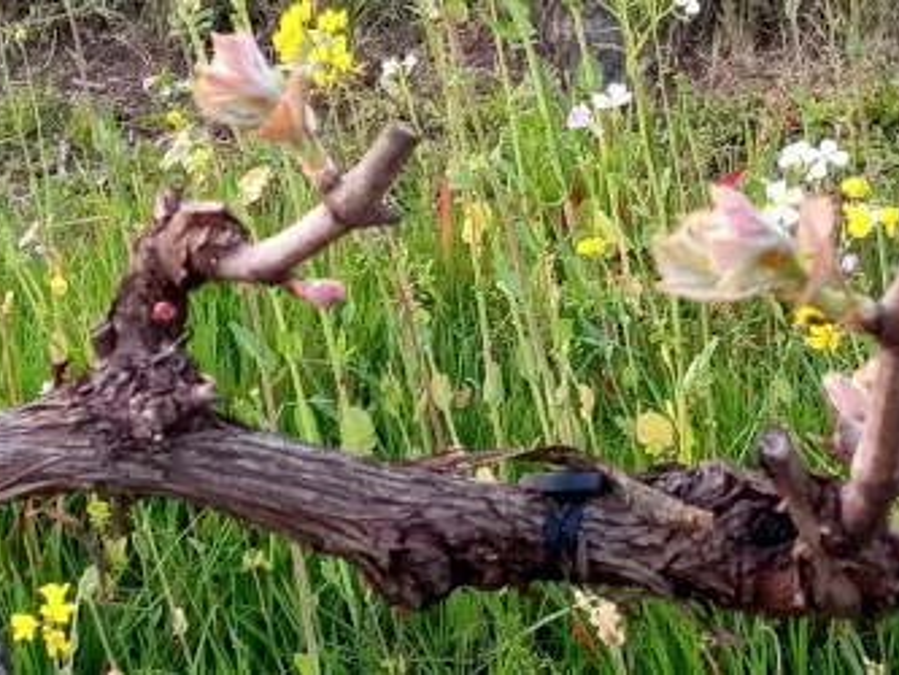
Does the width of the young pink leaf at (727, 252) exceed 0.07 m?
no
What's the camera depth reading for the black zip tie at (565, 508)? [m] Tell me briefly.
Roughly 1.170 m.
Please determine how far apart the young pink leaf at (727, 252) and the black zip tie at (565, 508) are. [m] Tell me briefly.
About 0.303 m, straight-line.
Need the farther of the young pink leaf at (727, 252) and the knot on vine wood at (166, 274) from the camera. Answer in a sentence.
The knot on vine wood sits farther back.
